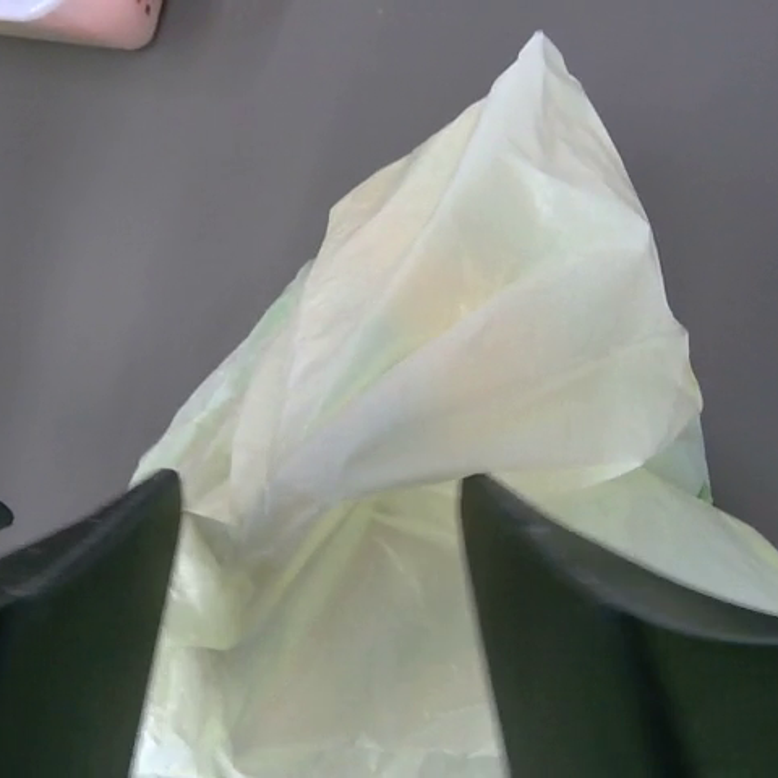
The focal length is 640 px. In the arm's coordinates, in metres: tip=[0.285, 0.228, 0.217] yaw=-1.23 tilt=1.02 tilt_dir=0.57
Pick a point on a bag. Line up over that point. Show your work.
Bag: at (477, 323)
Going straight down, the gripper lands at: (329, 479)
Error right in the picture ≈ 0.034 m
Error up in the picture ≈ 0.040 m
Picture right, in the arm's axes = (cos(yaw), sin(yaw)) = (cos(-1.23), sin(-1.23)) = (0.334, -0.942)
Picture up, in the arm's axes = (-sin(yaw), cos(yaw)) = (0.942, 0.334)
Move = error right × picture right + error up × picture up = 0.034 × (0.334, -0.942) + 0.040 × (0.942, 0.334) = (0.049, -0.019) m
Goal = tip + move = (0.285, 0.228) + (0.049, -0.019) = (0.334, 0.209) m
Length of the move = √(0.049² + (-0.019)²) = 0.053 m
Already lined up (within 0.02 m)? 0.053 ≥ 0.02, so no
